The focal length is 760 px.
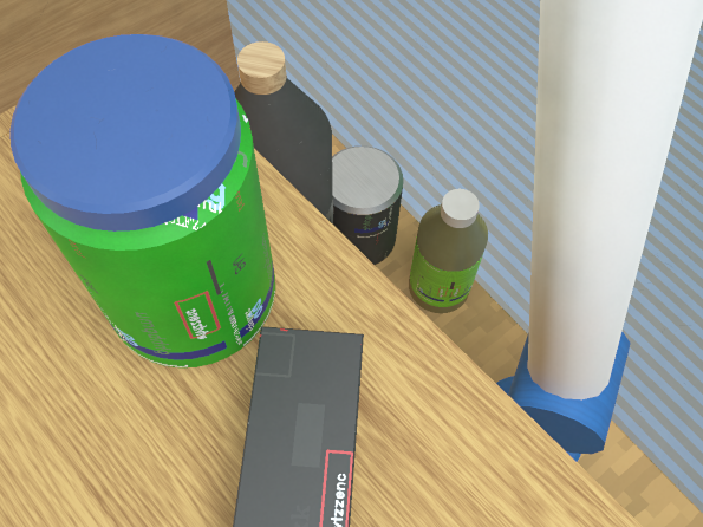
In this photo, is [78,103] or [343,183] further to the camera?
[343,183]

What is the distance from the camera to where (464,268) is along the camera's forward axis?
659 millimetres

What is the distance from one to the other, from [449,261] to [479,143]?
3.720ft

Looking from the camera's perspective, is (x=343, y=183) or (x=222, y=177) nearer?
(x=222, y=177)

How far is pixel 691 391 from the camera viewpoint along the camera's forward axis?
1.463 metres

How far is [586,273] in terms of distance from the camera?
37.3 centimetres

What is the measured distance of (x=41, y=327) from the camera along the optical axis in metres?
0.368

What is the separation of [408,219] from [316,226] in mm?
400

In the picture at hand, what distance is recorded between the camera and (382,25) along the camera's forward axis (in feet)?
6.204

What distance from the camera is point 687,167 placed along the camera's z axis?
1.705 metres

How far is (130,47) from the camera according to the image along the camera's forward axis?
267 millimetres

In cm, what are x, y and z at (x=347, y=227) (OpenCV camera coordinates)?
(-0.3, -3.3, 69.0)

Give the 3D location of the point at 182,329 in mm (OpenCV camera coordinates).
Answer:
(-70, 27, 314)

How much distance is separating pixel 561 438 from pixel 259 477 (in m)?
0.305

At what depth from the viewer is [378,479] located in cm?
33.7

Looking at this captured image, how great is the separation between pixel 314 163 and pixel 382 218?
159 mm
